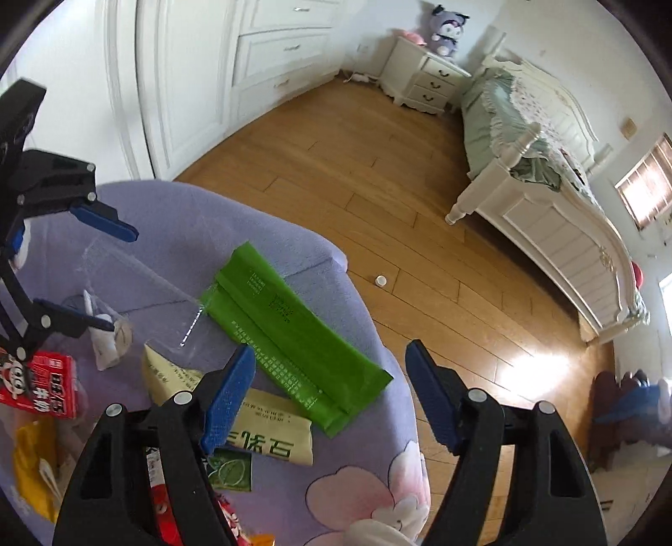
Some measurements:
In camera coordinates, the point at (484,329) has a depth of 95.7 centimetres.
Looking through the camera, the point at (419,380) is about 9.2 centimetres away.
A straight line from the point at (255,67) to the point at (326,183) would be 64.1 centimetres long.
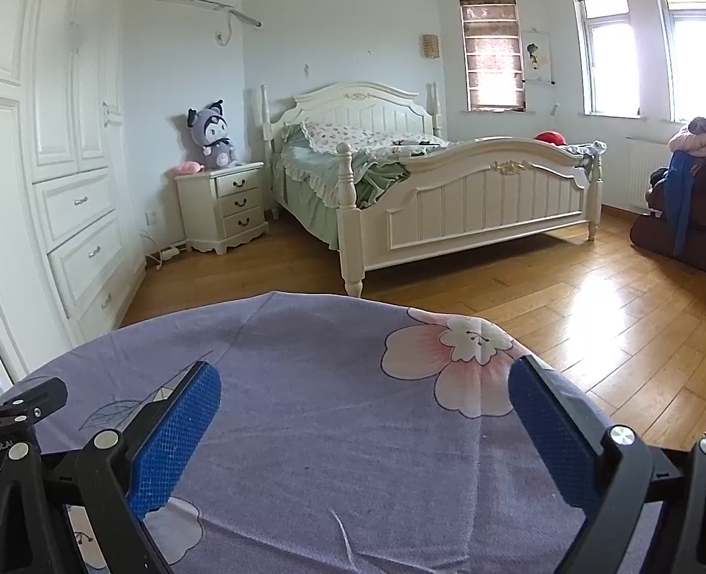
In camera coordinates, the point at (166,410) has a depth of 7.9 centimetres.
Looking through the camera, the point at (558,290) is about 151.4 centimetres away.
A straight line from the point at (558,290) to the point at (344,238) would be 103.5 centimetres long.
